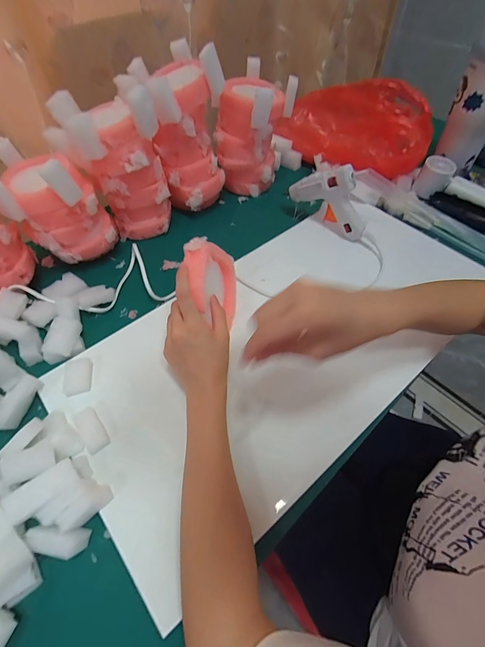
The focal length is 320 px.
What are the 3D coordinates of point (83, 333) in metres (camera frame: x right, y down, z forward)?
(-0.216, 0.015, 0.434)

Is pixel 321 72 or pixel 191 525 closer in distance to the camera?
pixel 191 525

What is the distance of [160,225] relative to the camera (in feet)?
1.776

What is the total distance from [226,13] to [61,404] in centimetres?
80.3

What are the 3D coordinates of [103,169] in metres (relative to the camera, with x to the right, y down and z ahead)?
(-0.193, -0.213, 0.448)

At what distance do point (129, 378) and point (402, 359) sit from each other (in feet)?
1.122

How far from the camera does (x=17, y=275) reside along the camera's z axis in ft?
1.465

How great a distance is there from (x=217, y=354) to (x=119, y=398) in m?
0.134

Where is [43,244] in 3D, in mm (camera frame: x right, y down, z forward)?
(-283, -112, 458)

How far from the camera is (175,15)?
0.606m

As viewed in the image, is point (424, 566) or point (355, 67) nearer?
point (424, 566)

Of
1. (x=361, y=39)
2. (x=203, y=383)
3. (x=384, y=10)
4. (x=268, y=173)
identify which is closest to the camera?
(x=203, y=383)

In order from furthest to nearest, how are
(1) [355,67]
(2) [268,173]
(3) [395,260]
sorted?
1. (1) [355,67]
2. (2) [268,173]
3. (3) [395,260]

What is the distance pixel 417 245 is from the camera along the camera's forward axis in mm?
519

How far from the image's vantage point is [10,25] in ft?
1.482

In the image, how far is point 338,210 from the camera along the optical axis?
508 mm

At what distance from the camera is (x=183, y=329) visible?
0.328 meters

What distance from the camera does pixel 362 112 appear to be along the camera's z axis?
0.603 metres

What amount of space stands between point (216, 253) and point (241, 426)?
0.199m

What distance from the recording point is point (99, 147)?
42.3 centimetres

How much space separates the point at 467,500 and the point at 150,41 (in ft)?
2.717

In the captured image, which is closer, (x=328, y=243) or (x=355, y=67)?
(x=328, y=243)

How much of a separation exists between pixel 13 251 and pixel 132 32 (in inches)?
17.74
